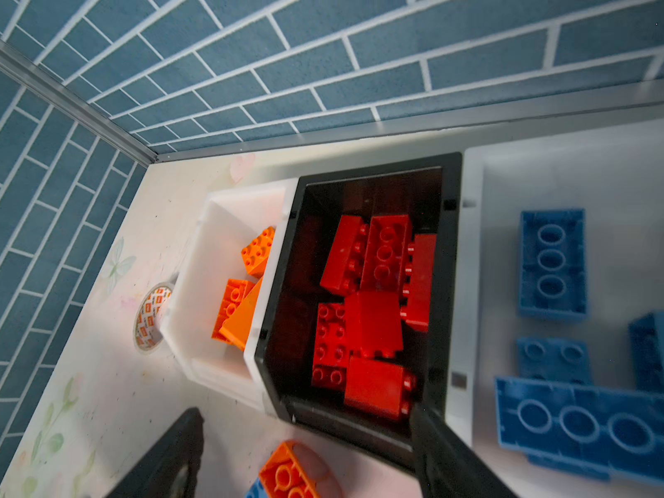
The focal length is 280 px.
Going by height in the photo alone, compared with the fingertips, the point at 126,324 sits higher.
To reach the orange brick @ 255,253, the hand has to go left.
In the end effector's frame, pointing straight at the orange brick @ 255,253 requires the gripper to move down.
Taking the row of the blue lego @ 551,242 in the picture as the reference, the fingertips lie below it.
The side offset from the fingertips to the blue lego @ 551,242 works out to 6.4 inches right.
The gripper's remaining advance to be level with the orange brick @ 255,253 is 8.7 inches.
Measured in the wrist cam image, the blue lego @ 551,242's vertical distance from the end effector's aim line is 0.6 inches up.
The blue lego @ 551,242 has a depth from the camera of 7.2 inches.
